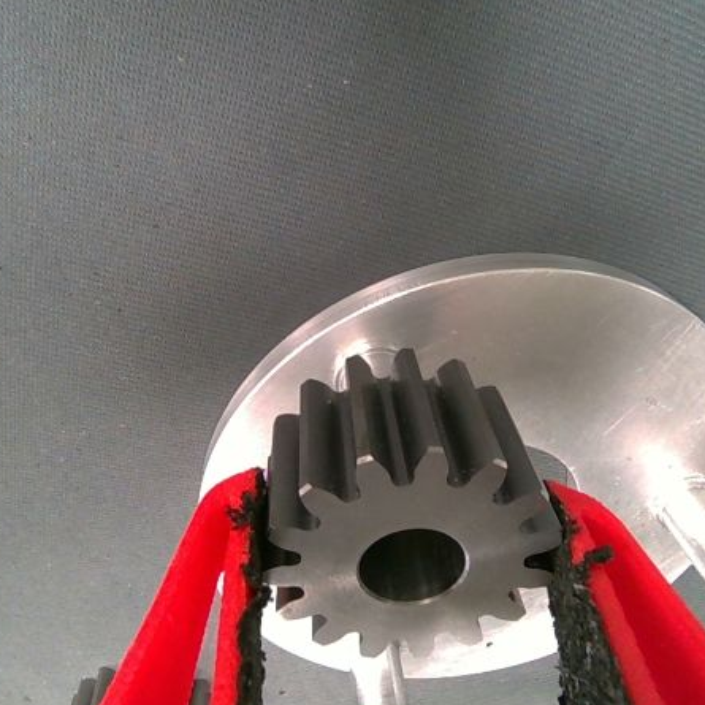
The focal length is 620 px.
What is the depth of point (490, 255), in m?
0.123
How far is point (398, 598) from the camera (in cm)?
9.0
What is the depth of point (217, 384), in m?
0.132
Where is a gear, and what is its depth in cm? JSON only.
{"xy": [411, 512], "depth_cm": 8.0}
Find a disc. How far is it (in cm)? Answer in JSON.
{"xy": [618, 382], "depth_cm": 13.5}
